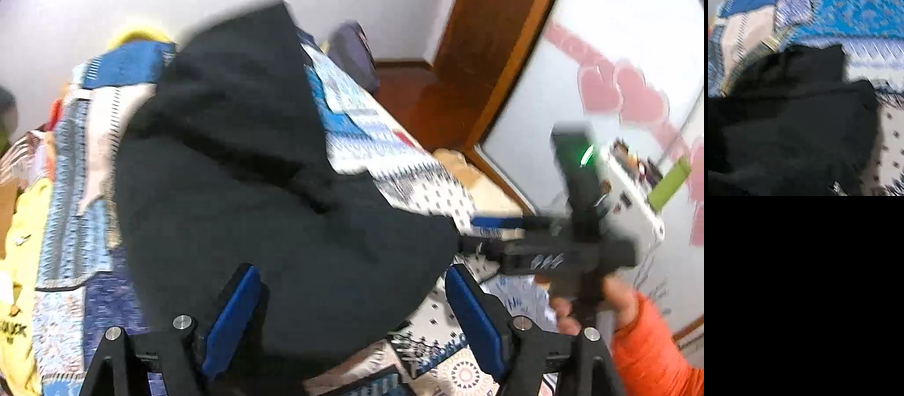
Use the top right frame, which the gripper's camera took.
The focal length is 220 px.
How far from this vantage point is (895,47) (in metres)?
0.305

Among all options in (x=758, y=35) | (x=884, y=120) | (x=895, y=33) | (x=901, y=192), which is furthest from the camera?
(x=758, y=35)

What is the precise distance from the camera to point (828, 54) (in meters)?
0.298

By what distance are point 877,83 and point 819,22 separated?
245mm

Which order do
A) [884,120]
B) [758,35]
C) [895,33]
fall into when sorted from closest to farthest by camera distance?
[884,120] → [895,33] → [758,35]

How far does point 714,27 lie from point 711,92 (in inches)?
8.29

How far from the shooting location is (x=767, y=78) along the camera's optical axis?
1.024ft

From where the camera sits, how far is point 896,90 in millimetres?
254

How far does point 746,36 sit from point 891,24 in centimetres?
40.9

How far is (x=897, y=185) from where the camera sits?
0.188 meters

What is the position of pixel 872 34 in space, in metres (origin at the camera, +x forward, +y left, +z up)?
(0.345, -0.106, 0.107)

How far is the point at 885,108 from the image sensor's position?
24.5 cm

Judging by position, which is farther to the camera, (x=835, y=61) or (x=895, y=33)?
(x=895, y=33)

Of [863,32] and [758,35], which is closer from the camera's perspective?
[863,32]

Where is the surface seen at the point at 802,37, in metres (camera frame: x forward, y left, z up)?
(0.380, 0.007, 0.106)

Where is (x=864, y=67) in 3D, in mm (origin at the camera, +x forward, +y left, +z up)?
(290, -77, 43)

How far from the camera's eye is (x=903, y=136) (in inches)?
8.53

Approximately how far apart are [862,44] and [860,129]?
6.53 inches

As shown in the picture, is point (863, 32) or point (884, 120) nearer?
point (884, 120)

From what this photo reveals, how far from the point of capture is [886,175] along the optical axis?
0.654 feet

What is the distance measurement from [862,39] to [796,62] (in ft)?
0.360

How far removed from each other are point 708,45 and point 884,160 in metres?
0.633

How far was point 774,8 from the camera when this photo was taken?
2.024ft
